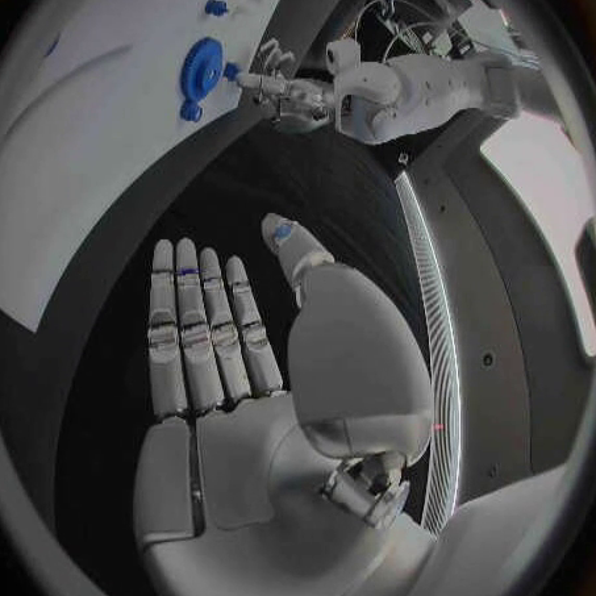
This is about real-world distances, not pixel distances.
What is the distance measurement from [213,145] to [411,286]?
1.56 meters

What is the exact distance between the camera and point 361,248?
106.8 centimetres

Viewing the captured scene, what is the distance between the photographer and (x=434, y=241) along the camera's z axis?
1.53 metres

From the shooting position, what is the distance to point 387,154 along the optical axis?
220.8 cm

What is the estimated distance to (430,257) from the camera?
1.53 meters

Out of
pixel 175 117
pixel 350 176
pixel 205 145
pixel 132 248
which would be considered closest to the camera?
pixel 175 117

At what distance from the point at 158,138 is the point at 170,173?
0.257 feet

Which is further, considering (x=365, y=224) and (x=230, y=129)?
(x=365, y=224)

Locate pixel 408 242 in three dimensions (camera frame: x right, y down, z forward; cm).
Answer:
(118.1, -46.1, 165.2)

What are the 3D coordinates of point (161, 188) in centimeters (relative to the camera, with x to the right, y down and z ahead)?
(-19.5, -12.6, 18.8)

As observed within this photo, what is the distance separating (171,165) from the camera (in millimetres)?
185

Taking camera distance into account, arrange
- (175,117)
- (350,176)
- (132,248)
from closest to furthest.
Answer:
(175,117) → (132,248) → (350,176)

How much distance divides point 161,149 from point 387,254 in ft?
4.61

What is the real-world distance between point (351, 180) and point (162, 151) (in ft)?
4.97

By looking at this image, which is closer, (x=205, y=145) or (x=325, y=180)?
(x=205, y=145)

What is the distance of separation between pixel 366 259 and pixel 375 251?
0.546ft

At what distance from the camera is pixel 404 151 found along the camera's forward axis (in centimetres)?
204.5

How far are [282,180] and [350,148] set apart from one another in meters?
1.37

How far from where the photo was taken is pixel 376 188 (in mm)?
1654

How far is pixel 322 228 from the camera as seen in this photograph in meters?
0.92

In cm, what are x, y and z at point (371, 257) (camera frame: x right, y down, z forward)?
(48.9, -21.3, 110.8)

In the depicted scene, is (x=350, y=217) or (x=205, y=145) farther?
(x=350, y=217)

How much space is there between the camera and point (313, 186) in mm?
1013
